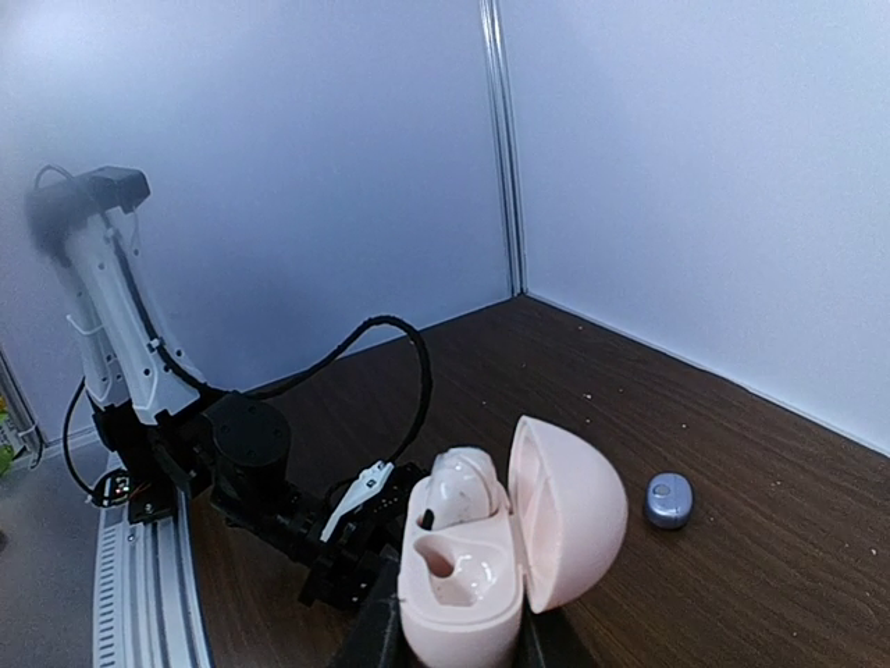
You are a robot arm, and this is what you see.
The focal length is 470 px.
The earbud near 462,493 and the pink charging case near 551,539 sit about 2 cm from each other.
